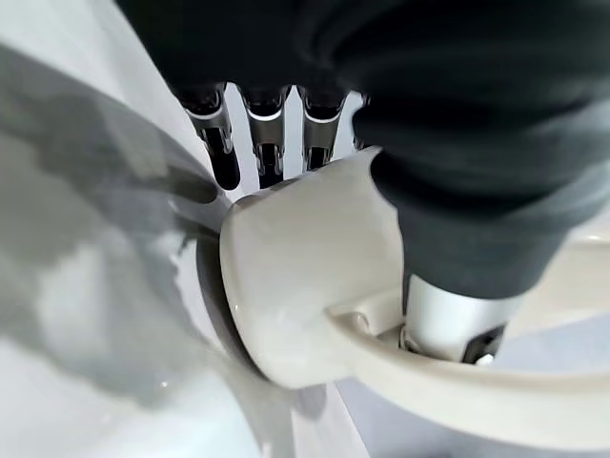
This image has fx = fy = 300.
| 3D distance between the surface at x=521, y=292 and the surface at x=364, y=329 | 1.6 inches |
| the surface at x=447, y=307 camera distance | 2.6 inches |
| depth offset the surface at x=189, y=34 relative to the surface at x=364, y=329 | -1.0 inches |
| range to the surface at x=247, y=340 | 3.9 inches |
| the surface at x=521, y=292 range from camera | 2.5 inches |
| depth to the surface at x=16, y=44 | 2.6 inches |
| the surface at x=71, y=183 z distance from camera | 2.6 inches |
